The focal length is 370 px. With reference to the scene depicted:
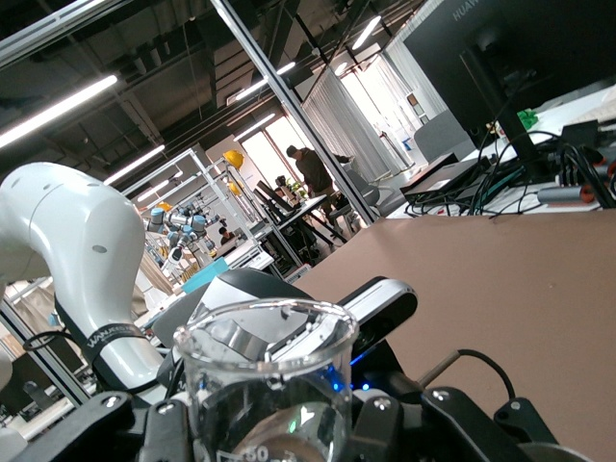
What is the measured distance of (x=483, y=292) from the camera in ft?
1.857

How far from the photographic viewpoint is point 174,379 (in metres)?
0.262

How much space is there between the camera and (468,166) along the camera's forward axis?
110.2cm

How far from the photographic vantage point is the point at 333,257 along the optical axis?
1330mm

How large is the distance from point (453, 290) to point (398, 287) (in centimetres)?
45.2

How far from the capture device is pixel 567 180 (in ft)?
2.160

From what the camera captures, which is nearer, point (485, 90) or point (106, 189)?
point (106, 189)

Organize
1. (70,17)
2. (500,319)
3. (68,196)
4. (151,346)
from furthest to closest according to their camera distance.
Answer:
(70,17), (500,319), (68,196), (151,346)

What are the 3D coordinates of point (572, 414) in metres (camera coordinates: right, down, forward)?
(0.227, 0.158, 0.320)

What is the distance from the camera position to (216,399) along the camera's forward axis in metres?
0.095

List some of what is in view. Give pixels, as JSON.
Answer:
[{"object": "beaker", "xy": [265, 380]}]

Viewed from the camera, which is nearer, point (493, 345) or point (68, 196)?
point (68, 196)

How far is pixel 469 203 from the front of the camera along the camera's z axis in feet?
3.043

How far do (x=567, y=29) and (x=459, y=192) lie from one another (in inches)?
16.99

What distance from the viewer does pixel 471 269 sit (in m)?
0.653

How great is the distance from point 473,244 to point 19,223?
0.724 metres

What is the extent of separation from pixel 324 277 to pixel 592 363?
84.6cm

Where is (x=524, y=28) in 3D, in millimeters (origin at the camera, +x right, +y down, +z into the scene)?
(424, -405, 732)
